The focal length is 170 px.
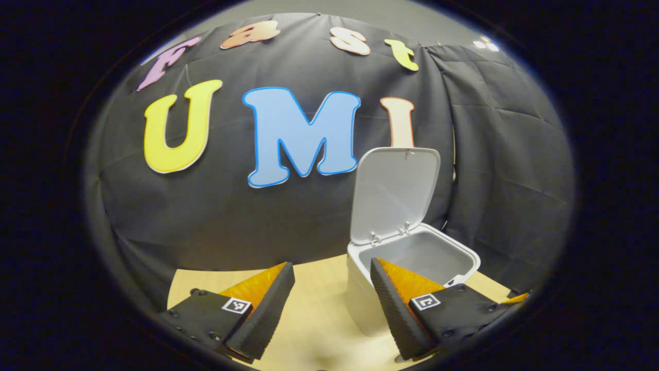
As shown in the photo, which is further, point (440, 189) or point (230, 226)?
point (440, 189)

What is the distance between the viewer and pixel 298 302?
0.419 meters

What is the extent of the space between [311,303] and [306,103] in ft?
2.356

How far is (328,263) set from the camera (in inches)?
24.33

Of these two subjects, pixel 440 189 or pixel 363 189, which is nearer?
pixel 363 189

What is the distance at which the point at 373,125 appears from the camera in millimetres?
531

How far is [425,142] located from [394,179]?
0.508m

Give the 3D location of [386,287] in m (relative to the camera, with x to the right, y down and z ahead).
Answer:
(0.040, 0.079, 0.090)

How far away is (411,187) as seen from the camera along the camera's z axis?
0.928 feet

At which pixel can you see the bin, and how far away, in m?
[412, 257], 0.329 m

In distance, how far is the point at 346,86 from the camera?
460 millimetres

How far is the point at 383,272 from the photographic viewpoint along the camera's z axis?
11.4 cm

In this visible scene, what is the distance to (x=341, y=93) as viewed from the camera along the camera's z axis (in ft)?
1.510

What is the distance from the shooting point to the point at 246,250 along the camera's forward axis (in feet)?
1.647

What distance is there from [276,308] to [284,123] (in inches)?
18.45

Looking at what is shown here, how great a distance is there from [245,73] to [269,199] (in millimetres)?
460

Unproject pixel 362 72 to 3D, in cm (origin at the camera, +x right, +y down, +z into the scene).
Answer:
(12.4, -47.9, 46.2)
